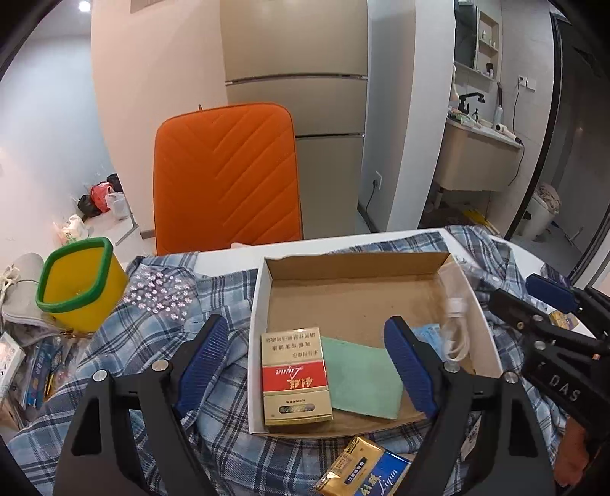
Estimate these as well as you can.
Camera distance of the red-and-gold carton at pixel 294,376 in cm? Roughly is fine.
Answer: Looks like 18 centimetres.
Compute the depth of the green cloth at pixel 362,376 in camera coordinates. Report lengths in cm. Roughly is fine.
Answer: I'd estimate 19 centimetres.
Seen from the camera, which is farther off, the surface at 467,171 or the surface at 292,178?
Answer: The surface at 467,171, it's more distant.
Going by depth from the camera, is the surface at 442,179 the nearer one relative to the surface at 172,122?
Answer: no
